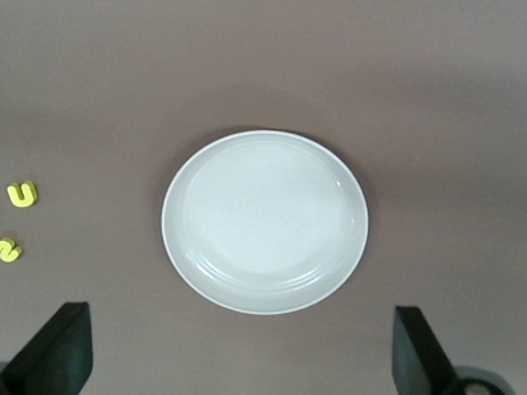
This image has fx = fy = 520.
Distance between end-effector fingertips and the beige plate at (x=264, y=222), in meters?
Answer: 0.352 m.
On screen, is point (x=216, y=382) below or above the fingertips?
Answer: Below.
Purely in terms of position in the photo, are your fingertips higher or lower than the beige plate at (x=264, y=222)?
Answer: Lower.
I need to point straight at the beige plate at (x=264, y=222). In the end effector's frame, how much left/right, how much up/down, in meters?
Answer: 0.002 m to the left; 0.072 m down.
